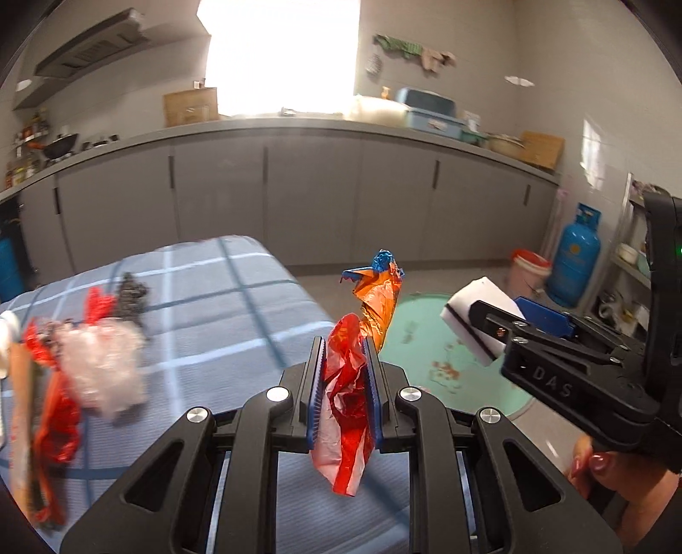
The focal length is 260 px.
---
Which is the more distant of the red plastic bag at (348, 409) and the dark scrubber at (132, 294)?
The dark scrubber, it's more distant.

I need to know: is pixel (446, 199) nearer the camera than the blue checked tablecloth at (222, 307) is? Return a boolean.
False

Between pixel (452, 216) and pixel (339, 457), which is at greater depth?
Pixel (452, 216) sits farther back.

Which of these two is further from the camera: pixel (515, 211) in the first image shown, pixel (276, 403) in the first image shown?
Pixel (515, 211) in the first image shown, it's more distant.

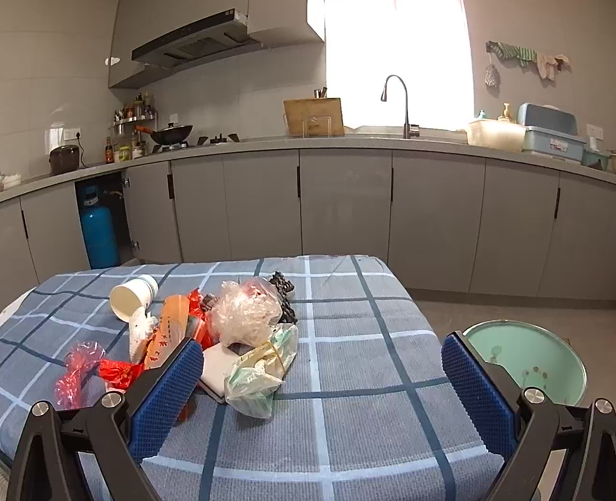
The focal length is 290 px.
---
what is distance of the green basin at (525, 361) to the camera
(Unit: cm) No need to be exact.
That's 37 cm.

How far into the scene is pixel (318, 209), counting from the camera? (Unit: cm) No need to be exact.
The camera is 138 cm from pixel (318, 209).

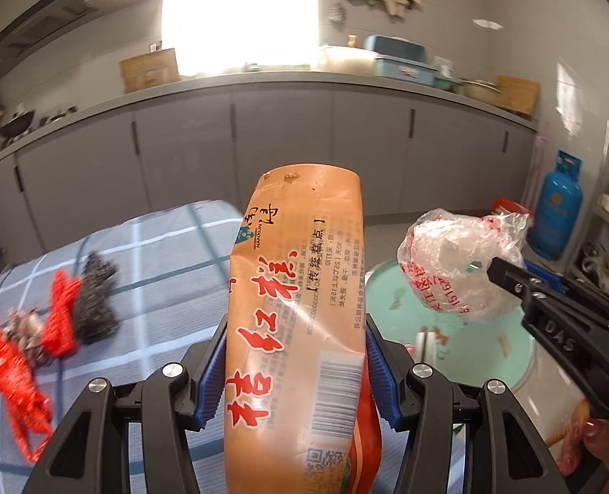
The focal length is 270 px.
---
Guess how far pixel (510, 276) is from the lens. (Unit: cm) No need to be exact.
I'd estimate 13 cm.

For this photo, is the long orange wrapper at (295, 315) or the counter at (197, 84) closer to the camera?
The long orange wrapper, it seems.

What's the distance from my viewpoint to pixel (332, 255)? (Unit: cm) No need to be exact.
Somewhere near 10 cm.

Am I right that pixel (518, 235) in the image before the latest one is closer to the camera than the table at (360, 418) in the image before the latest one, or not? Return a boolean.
False

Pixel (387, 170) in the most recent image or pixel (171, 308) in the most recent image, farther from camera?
The more distant is pixel (387, 170) in the most recent image.

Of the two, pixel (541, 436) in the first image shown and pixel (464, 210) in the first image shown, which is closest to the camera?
It looks like pixel (541, 436) in the first image shown is nearer.

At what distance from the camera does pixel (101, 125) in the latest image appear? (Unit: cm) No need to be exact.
It's 82 cm away.

